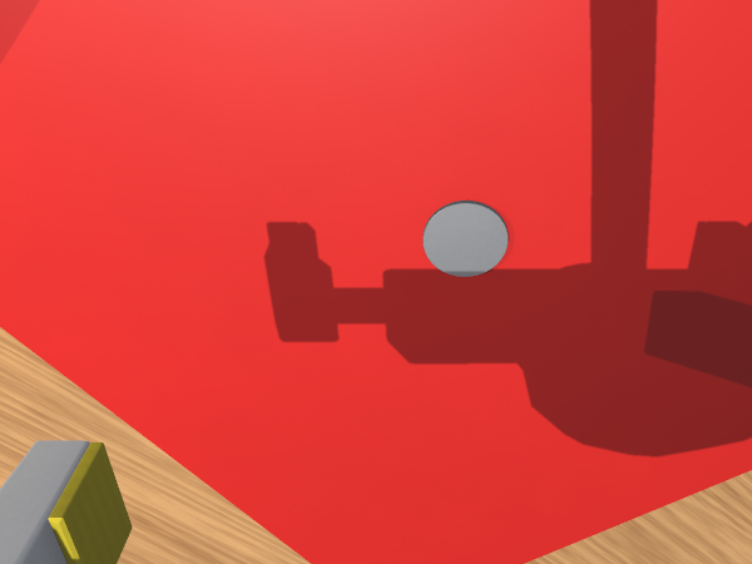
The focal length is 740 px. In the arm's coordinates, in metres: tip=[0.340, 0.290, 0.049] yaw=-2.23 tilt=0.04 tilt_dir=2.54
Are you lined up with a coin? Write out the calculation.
Coin: pixel (465, 238)
Spot straight below the gripper: (440, 187)
Offset right in the picture ≈ 0.008 m
Offset up in the picture ≈ -0.017 m
Picture right, in the arm's axes = (cos(yaw), sin(yaw)) = (cos(-2.23), sin(-2.23)) = (-0.612, -0.790)
Picture up, in the arm's axes = (-sin(yaw), cos(yaw)) = (0.790, -0.612)
Move = offset right × picture right + offset up × picture up = 0.008 × (-0.612, -0.790) + (-0.017) × (0.790, -0.612) = (-0.018, 0.004) m
New position = tip + move = (0.340, 0.290) + (-0.018, 0.004) = (0.322, 0.294) m
Length of the move = √((-0.018)² + 0.004²) = 0.018 m
Lined up (within 0.02 m)? 0.018 < 0.02, so yes
